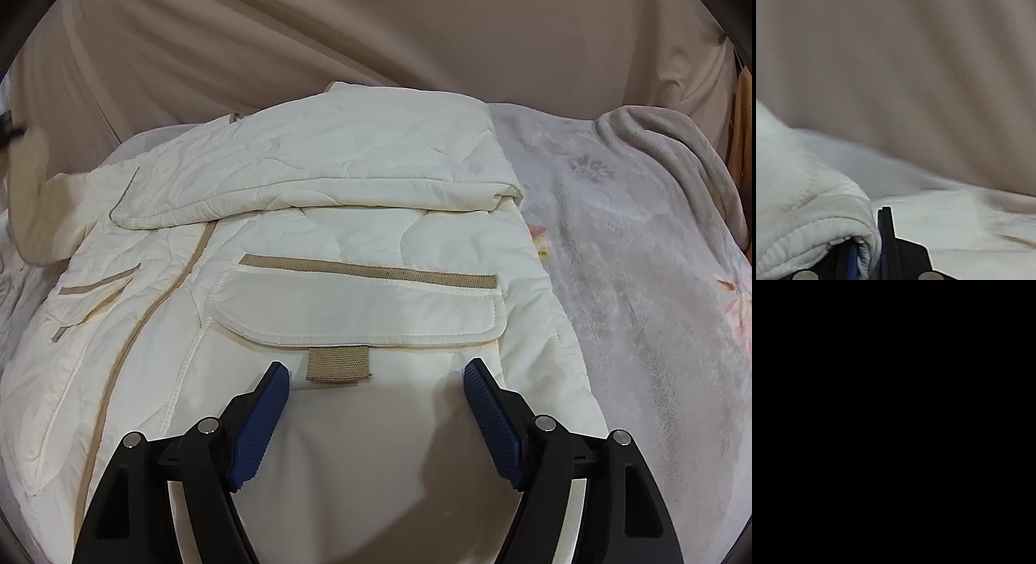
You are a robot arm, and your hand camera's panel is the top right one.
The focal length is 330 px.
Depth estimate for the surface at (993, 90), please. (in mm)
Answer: approx. 357 mm
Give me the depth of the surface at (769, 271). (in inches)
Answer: approx. 3.4 in
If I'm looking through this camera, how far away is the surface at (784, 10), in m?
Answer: approx. 0.338 m
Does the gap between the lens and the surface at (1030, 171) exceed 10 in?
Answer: yes
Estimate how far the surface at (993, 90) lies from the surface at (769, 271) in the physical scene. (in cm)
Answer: approx. 32.3 cm
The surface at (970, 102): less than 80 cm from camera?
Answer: yes
